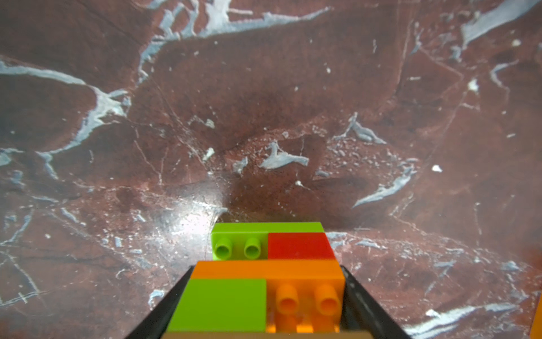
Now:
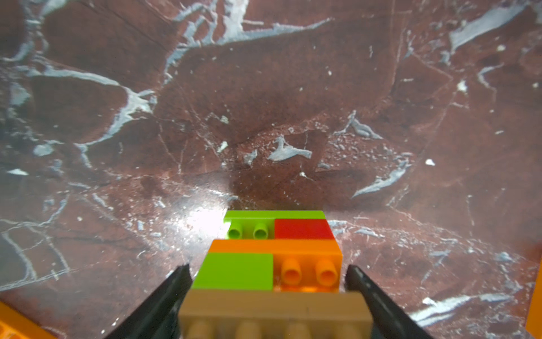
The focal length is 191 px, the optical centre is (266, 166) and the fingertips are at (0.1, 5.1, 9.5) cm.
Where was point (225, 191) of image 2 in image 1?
[213, 203]
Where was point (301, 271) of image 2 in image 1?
[299, 299]
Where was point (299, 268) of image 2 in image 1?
[296, 296]
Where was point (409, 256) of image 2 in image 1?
[413, 267]
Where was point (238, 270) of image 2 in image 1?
[226, 306]
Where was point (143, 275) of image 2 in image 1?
[123, 295]
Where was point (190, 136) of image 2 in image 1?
[171, 142]
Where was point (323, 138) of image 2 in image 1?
[321, 143]
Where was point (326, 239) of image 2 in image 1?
[326, 258]
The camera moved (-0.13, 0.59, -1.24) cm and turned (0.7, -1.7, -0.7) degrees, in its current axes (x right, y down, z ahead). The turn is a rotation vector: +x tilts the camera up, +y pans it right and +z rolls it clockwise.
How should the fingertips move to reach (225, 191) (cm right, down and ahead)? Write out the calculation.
In image 1: (213, 203)
Lens distortion: small
With the camera's turn undone = (213, 203) rotated by (-0.7, 1.7, 0.7) degrees = (218, 205)
Disparity in y = 205 - 191 = 14 px
Pixels from centre = 205 - 166 = 39 px
Depth = (focal length * move down - pixels from centre * move ahead) / disparity = (191 * 0.59 - 39 * (-1.24)) / 14 = (112.69 - (-48.36)) / 14 = 161.05 / 14 = 11.5 cm
Right of the camera = (x - centre x) * depth / focal length = (225 - 266) * 11.5 / 191 = -2.5 cm
Down from the camera = (y - centre y) * depth / focal length = (191 - 166) * 11.5 / 191 = 1.5 cm
From the fingertips = (right, down, depth) - fingertips = (-2.5, 1.5, 11.5) - (0.1, 5.1, 9.5) = (-2.6, -3.6, 2.0) cm
Between the fingers? no
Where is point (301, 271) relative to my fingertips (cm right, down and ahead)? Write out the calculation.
In image 1: (299, 299)
Lens distortion: small
With the camera's turn undone = (299, 299) rotated by (-0.7, 1.7, 0.7) degrees = (304, 304)
Disparity in y = 304 - 271 = 33 px
Pixels from centre = 304 - 166 = 138 px
Depth = (focal length * move down - pixels from centre * move ahead) / disparity = (191 * 0.59 - 138 * (-1.24)) / 33 = (112.69 - (-171.12)) / 33 = 283.81 / 33 = 8.6 cm
Right of the camera ≈ 1.6 cm
Down from the camera ≈ 4.4 cm
From the fingertips = (right, down, depth) - fingertips = (1.6, 4.4, 8.6) - (0.1, 5.1, 9.5) = (1.5, -0.7, -0.9) cm
Between the fingers? yes
